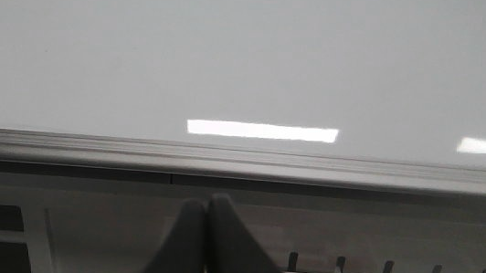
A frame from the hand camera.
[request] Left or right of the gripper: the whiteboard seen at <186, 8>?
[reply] Compared with the jaws, the whiteboard seen at <186, 8> is off to the left.
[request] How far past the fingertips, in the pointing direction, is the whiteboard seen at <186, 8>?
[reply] The fingertips would draw even with the whiteboard seen at <186, 8> after a forward move of 8.7in.
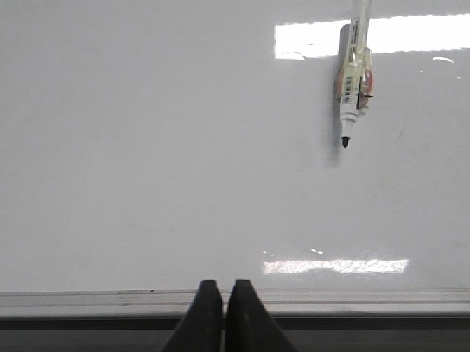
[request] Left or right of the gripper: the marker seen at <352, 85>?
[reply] Compared with the jaws, the marker seen at <352, 85> is off to the right.
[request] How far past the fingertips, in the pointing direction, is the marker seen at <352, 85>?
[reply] The fingertips would draw even with the marker seen at <352, 85> after a forward move of 9.8in.
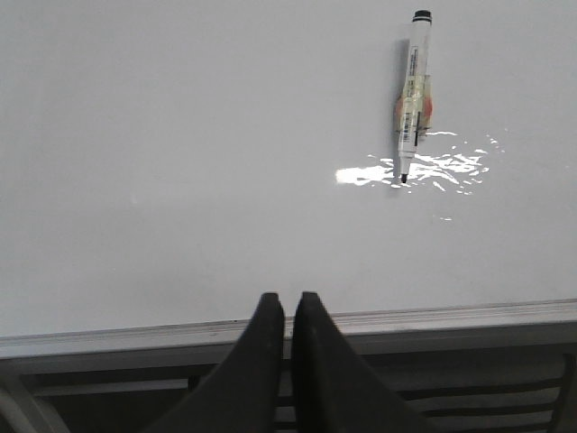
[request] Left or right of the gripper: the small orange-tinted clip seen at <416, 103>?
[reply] Compared with the jaws, the small orange-tinted clip seen at <416, 103> is off to the right.
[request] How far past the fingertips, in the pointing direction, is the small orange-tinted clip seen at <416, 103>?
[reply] The fingertips would draw even with the small orange-tinted clip seen at <416, 103> after a forward move of 10.3in.
